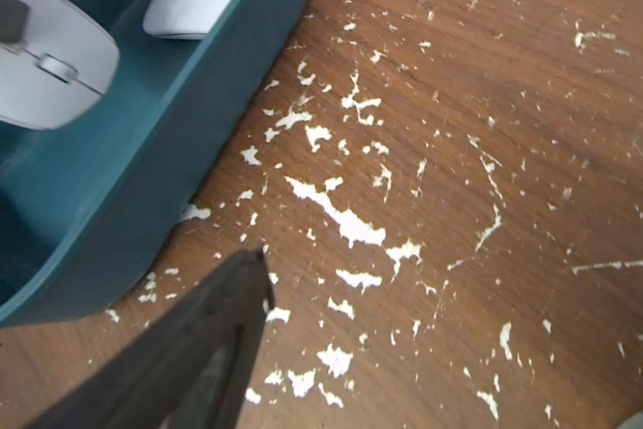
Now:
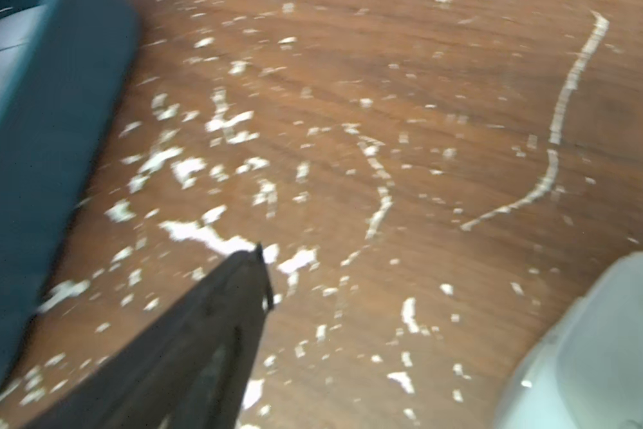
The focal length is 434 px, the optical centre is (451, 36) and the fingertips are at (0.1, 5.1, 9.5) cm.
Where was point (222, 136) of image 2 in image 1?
[353, 115]
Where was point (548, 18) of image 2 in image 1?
out of view
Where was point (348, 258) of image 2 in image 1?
[452, 264]
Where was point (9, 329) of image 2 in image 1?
[161, 230]
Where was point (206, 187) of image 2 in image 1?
[330, 157]
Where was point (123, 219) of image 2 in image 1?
[253, 163]
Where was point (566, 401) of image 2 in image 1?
out of view
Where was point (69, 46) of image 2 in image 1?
[262, 1]
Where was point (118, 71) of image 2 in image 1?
[285, 32]
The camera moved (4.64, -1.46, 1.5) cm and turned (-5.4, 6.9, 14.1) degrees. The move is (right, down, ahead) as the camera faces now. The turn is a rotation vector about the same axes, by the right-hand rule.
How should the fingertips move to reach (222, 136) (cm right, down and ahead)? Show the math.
In image 1: (353, 115)
Lens distortion: small
Without the rotation = (353, 115) rotated by (5.4, -6.9, -14.1) degrees = (317, 104)
Shift in x = 317 - 222 = 95 px
Pixels from centre = 317 - 451 = -134 px
Depth = (focal length * move right - pixels from centre * move ahead) / shift = (434 * 4.64 - (-134) * 1.5) / 95 = (2013.76 - (-201)) / 95 = 2214.76 / 95 = 23.3 cm
Right of the camera ≈ -12.4 cm
Down from the camera ≈ 5.0 cm
From the fingertips = (right, down, depth) - fingertips = (-12.4, 5.0, 23.3) - (0.1, 5.1, 9.5) = (-12.5, -0.1, 13.8) cm
Is that point where the fingertips would close? no
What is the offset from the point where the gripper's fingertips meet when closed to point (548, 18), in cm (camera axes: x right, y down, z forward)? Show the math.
In image 1: out of view, so can't triangulate
Depth by eye ≈ 23.4 cm
Right of the camera = (x - centre x) * depth / focal length = (548 - 451) * 23.4 / 434 = 5.2 cm
Down from the camera = (y - centre y) * depth / focal length = (18 - 36) * 23.4 / 434 = -1.0 cm
From the fingertips = (right, down, depth) - fingertips = (5.2, -1.0, 23.4) - (0.1, 5.1, 9.5) = (5.1, -6.1, 13.9) cm
Is that point where the fingertips would close? no
